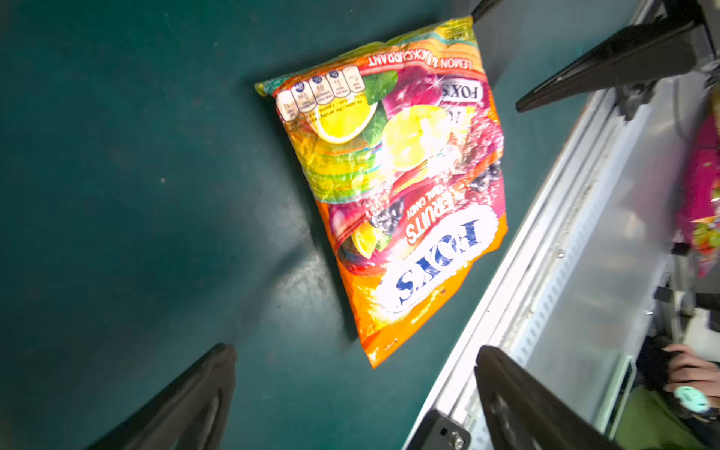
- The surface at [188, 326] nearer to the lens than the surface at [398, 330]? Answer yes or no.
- yes
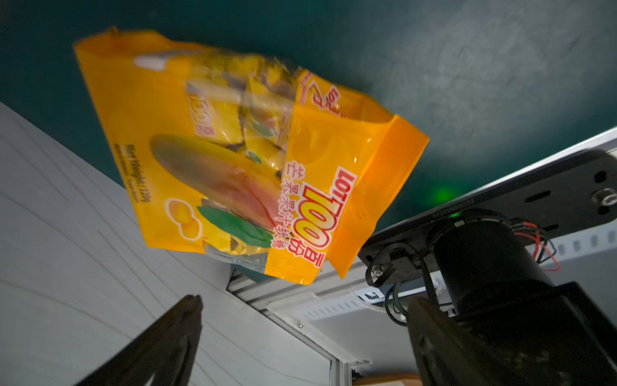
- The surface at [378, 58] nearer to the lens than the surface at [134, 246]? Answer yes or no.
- yes
